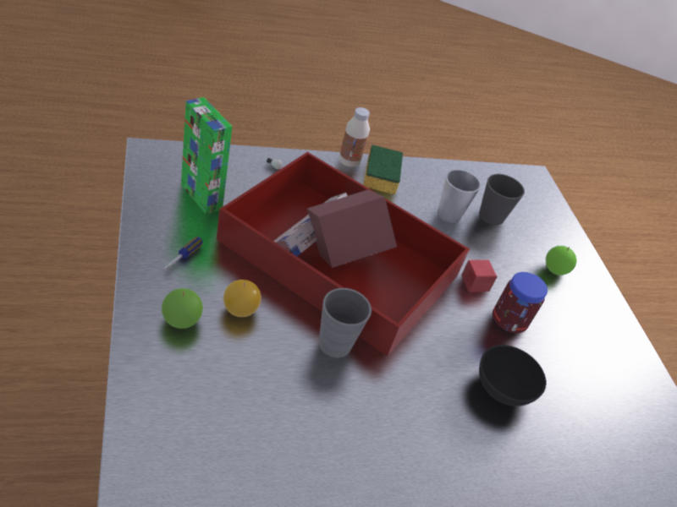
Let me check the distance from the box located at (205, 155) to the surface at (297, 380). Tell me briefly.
Roughly 1.4 feet in a straight line.
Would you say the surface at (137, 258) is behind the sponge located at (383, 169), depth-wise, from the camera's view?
No.
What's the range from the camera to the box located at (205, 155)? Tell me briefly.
Looks like 4.0 feet.
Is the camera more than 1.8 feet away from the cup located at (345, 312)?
Yes.
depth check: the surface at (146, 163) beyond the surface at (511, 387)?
Yes.
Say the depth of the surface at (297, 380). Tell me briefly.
3.5 feet or so.
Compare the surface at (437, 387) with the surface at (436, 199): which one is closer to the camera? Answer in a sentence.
I'd say the surface at (437, 387).
